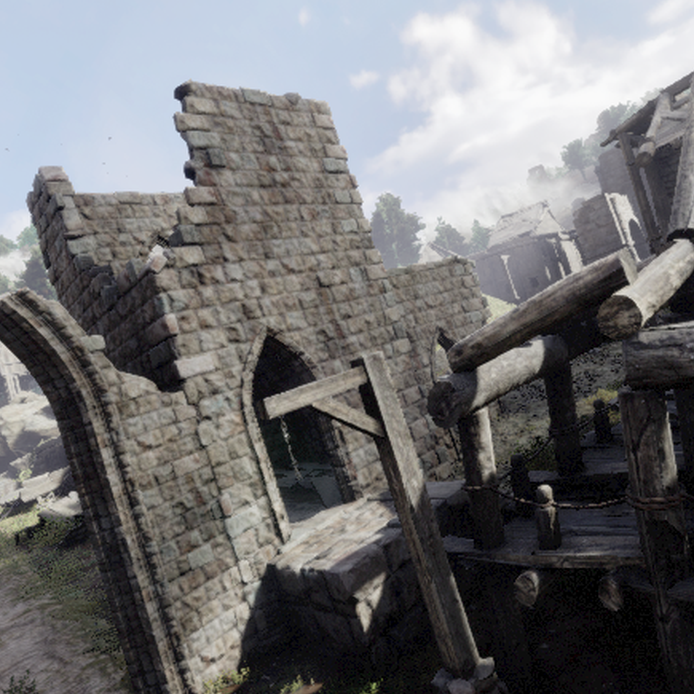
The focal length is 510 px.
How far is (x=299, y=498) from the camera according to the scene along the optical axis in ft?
42.5

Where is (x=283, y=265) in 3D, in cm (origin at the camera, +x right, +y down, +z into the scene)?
(-141, -184, 1133)

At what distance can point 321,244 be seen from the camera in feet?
40.0

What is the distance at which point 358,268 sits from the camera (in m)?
12.8

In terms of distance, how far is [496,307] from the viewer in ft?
104

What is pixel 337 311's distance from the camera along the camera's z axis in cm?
1202

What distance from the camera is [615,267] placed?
4866 mm

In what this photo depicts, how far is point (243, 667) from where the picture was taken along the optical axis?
894 cm

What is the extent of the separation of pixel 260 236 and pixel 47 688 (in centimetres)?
928

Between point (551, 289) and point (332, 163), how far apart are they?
8930 millimetres

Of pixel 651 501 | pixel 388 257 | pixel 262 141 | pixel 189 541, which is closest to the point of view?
pixel 651 501

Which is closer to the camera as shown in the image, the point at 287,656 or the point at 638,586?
the point at 638,586

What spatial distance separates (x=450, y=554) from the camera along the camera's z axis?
22.9 ft

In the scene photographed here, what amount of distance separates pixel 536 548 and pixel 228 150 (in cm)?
966

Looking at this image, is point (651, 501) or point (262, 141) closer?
point (651, 501)

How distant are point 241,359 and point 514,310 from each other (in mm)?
5913

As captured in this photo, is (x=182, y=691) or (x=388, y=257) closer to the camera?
(x=182, y=691)

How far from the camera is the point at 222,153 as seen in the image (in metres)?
10.9

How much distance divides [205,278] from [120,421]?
316 cm

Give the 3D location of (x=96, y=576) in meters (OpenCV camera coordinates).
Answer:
(-6.86, 6.26, 14.71)

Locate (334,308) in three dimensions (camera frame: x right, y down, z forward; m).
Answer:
(-0.29, -0.93, 11.98)

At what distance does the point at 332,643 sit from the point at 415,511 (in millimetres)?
4201

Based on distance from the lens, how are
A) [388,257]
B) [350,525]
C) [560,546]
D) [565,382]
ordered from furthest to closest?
[388,257]
[350,525]
[565,382]
[560,546]
